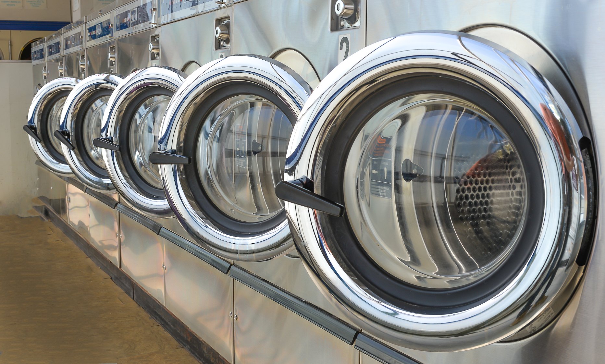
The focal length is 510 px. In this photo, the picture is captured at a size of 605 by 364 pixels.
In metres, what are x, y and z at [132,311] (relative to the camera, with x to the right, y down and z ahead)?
(-0.80, 0.62, 2.43)

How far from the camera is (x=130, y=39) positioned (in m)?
2.23

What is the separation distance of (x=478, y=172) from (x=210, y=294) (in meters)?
1.24

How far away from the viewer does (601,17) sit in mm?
715

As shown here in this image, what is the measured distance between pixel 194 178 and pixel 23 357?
1138 millimetres

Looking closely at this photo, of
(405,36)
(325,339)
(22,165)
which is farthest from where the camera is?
(22,165)

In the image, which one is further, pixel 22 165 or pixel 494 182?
pixel 22 165

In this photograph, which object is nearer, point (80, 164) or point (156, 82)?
point (156, 82)

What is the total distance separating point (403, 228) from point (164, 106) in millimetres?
1201

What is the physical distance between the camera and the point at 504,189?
2.66 ft

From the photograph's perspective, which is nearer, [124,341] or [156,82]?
[156,82]

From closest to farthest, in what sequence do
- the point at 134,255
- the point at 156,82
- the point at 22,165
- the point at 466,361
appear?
the point at 466,361 → the point at 156,82 → the point at 134,255 → the point at 22,165

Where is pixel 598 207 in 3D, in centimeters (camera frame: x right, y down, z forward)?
(42, 4, 73)

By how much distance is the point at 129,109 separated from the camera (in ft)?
6.20

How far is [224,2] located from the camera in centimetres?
157

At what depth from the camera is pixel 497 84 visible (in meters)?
0.70

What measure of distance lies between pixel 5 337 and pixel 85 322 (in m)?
0.31

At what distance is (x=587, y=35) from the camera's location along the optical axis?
734mm

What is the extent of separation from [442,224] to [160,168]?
85cm

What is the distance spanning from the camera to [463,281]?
2.76 ft

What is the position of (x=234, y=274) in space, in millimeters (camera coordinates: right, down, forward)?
(-220, 298, 1644)

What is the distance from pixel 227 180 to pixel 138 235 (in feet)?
3.67

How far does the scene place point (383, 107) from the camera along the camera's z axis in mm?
910
